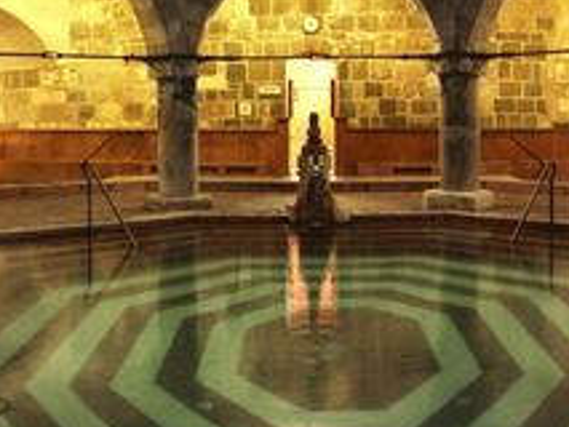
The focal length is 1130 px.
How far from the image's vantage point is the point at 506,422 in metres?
6.22

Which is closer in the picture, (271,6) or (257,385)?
(257,385)

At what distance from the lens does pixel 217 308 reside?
9.55 m

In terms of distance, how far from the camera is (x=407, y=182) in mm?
18672

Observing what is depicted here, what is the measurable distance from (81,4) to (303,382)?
16552 mm

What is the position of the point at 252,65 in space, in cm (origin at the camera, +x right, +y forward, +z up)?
(-59, 2132, 278)

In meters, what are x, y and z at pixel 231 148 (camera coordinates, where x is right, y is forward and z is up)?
(-0.98, 21.07, 1.21)

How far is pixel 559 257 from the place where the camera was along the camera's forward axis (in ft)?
39.0

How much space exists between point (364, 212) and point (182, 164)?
8.47ft

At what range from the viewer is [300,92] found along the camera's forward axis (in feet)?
70.1

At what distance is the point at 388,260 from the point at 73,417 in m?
6.08

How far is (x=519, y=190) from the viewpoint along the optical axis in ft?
58.2

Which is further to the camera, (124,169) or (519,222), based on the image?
(124,169)

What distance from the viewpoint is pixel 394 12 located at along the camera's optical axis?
20840 millimetres

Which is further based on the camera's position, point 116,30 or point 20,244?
point 116,30

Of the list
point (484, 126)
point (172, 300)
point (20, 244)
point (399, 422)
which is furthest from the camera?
point (484, 126)

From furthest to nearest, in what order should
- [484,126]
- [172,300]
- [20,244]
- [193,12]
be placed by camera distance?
[484,126]
[193,12]
[20,244]
[172,300]

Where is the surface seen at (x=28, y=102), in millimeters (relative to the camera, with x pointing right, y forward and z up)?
(-5054, 22721, 2190)

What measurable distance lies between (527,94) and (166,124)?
8107 millimetres

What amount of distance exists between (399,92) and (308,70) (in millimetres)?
1757

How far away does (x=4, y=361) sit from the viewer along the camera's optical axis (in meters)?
7.73

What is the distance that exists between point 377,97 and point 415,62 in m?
0.95

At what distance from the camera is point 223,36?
2125 centimetres
